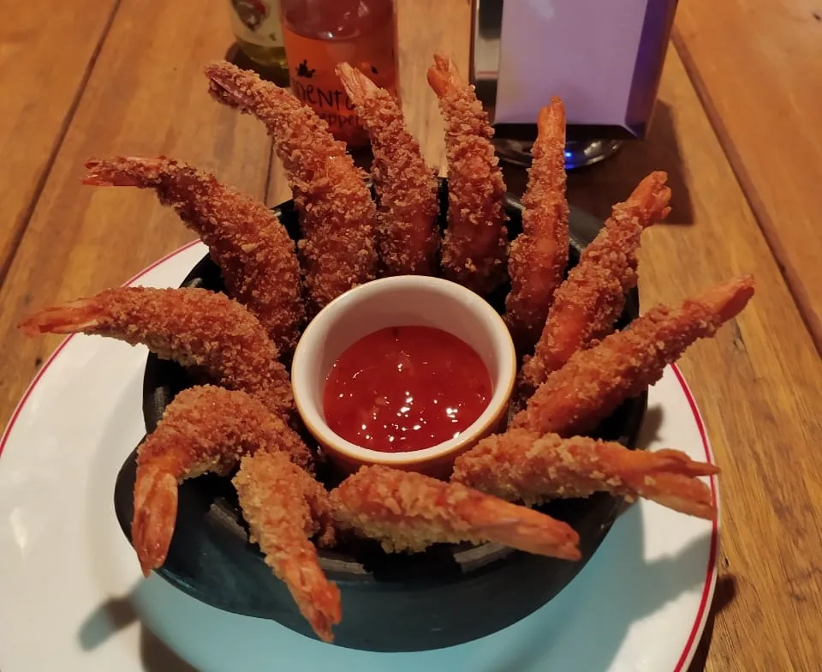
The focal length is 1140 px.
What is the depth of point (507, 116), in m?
0.512
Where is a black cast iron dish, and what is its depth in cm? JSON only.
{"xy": [362, 570], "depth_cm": 32.2}
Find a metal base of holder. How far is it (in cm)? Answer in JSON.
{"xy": [571, 152], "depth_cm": 52.3}
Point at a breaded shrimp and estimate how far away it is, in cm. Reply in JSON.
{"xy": [181, 336], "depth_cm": 36.0}
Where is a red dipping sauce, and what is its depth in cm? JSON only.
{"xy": [405, 390], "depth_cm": 38.6}
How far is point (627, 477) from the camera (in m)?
0.309
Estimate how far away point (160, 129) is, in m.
0.553
